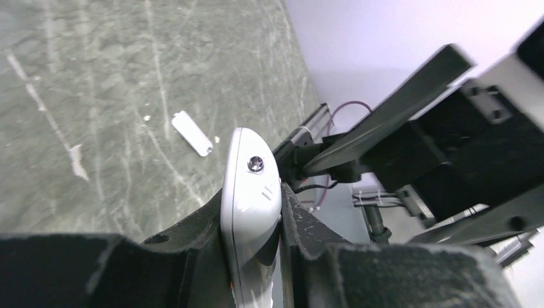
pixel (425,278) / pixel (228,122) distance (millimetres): 393
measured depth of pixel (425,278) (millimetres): 32
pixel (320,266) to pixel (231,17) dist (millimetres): 501
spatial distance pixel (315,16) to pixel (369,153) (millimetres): 577
